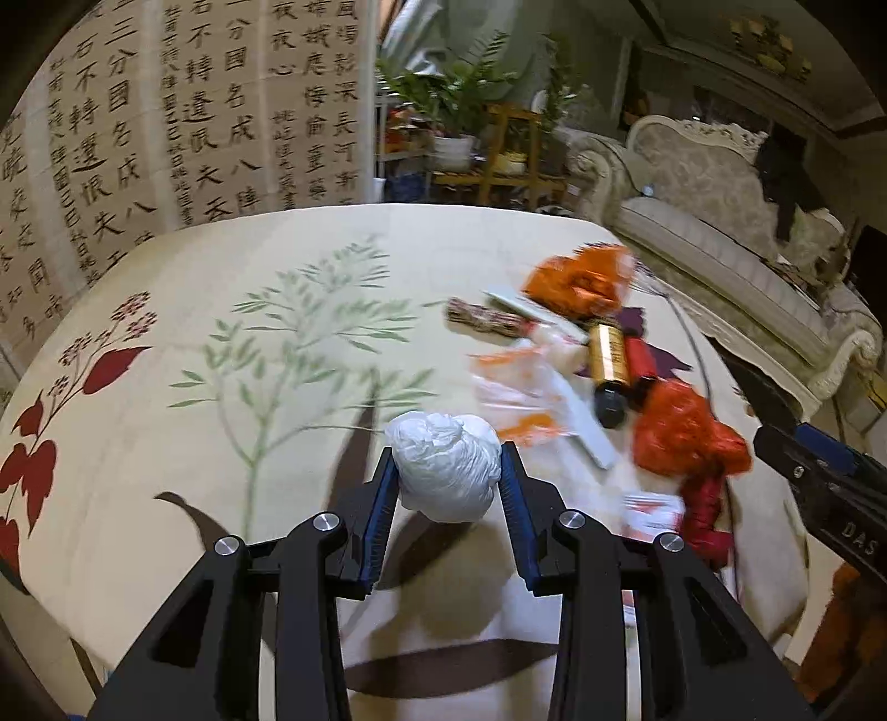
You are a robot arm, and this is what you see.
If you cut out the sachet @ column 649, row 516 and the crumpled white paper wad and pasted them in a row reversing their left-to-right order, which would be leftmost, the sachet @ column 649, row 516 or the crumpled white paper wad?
the sachet
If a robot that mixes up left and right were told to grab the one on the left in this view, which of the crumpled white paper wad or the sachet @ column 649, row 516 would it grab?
the sachet
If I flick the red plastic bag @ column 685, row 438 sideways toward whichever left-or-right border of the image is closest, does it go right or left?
right
